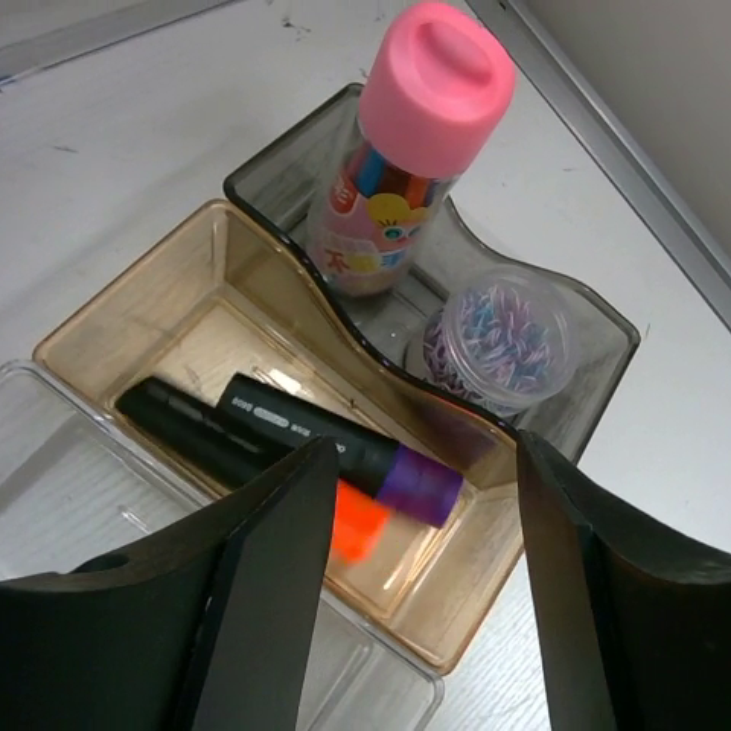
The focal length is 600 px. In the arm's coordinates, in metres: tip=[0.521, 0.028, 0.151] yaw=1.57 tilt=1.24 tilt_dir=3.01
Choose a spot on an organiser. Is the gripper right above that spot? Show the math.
Organiser: at (125, 328)
Where the gripper would land: (341, 505)
Error right in the picture ~ -0.086 m
Error up in the picture ~ 0.053 m
Picture right, in the arm's axes = (cos(yaw), sin(yaw)) = (cos(1.57), sin(1.57)) = (0.001, 1.000)
Picture up, in the arm's axes = (-sin(yaw), cos(yaw)) = (-1.000, 0.001)
Move = error right * picture right + error up * picture up = -0.086 * (0.001, 1.000) + 0.053 * (-1.000, 0.001) = (-0.053, -0.086) m
New position = tip + move = (0.521, 0.028) + (-0.053, -0.086) = (0.468, -0.058) m
Distance to move = sqrt((-0.053)**2 + (-0.086)**2) = 0.101 m
Lined up (within 0.02 m)? 0.101 >= 0.02, so no
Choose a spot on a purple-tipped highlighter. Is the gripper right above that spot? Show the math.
Purple-tipped highlighter: at (369, 454)
Where the gripper would land: (341, 505)
Error right in the picture ~ 0.007 m
Error up in the picture ~ 0.019 m
Picture right, in the arm's axes = (cos(yaw), sin(yaw)) = (cos(1.57), sin(1.57)) = (0.001, 1.000)
Picture up, in the arm's axes = (-sin(yaw), cos(yaw)) = (-1.000, 0.001)
Move = error right * picture right + error up * picture up = 0.007 * (0.001, 1.000) + 0.019 * (-1.000, 0.001) = (-0.019, 0.007) m
New position = tip + move = (0.521, 0.028) + (-0.019, 0.007) = (0.502, 0.035) m
Distance to move = sqrt((-0.019)**2 + 0.007**2) = 0.02025 m
Lined up (within 0.02 m)? 0.02025 >= 0.02, so no
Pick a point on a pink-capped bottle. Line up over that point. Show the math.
Pink-capped bottle: at (410, 145)
Where the gripper would land: (341, 505)
Error right in the picture ~ -0.004 m
Error up in the picture ~ 0.094 m
Picture right, in the arm's axes = (cos(yaw), sin(yaw)) = (cos(1.57), sin(1.57)) = (0.001, 1.000)
Picture up, in the arm's axes = (-sin(yaw), cos(yaw)) = (-1.000, 0.001)
Move = error right * picture right + error up * picture up = -0.004 * (0.001, 1.000) + 0.094 * (-1.000, 0.001) = (-0.094, -0.004) m
New position = tip + move = (0.521, 0.028) + (-0.094, -0.004) = (0.427, 0.024) m
Distance to move = sqrt((-0.094)**2 + (-0.004)**2) = 0.094 m
Lined up before the move (within 0.02 m)? 0.094 >= 0.02, so no
